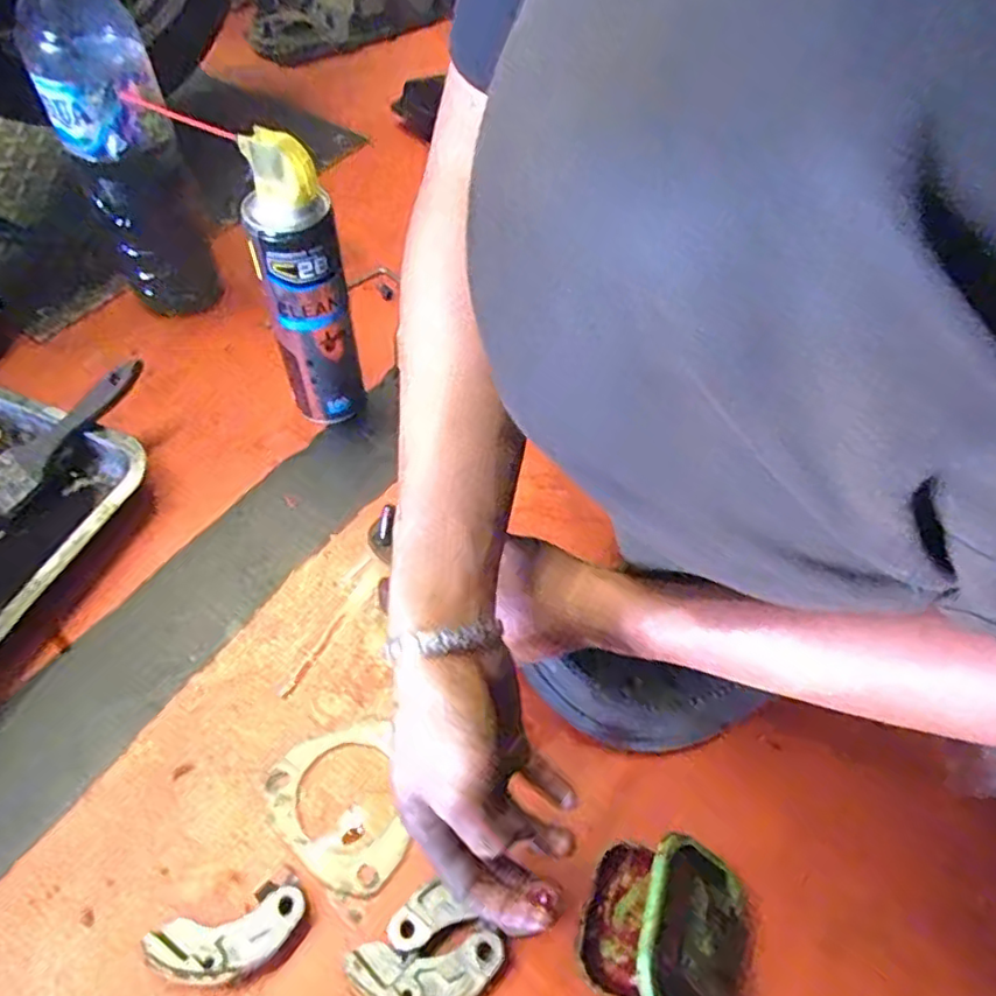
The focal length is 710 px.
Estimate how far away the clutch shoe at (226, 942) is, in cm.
39.1
